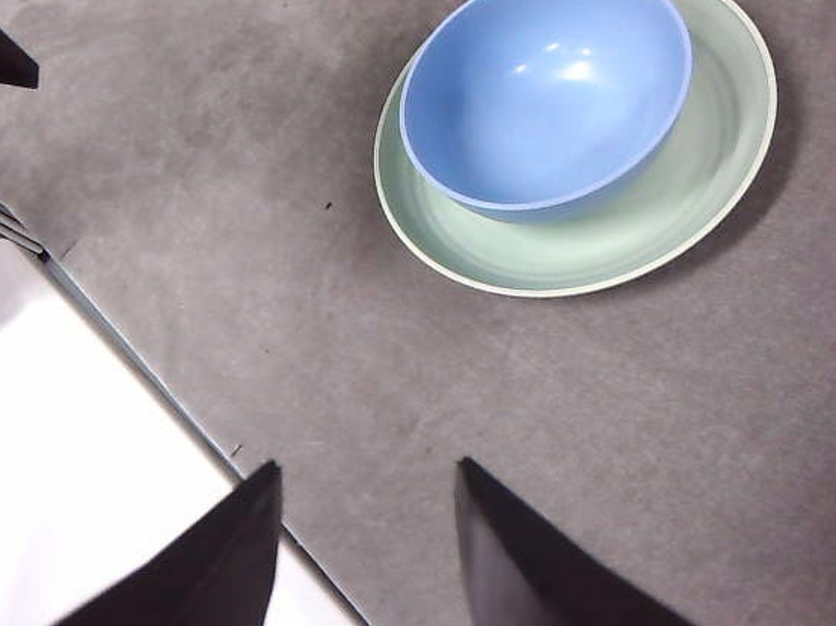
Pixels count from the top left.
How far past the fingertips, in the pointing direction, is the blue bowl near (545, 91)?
29.1 cm
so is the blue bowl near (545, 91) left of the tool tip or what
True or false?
false
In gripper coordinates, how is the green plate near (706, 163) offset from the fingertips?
right by 16.8 cm, up by 2.2 cm, forward by 23.7 cm
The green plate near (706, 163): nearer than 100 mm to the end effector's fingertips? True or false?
false
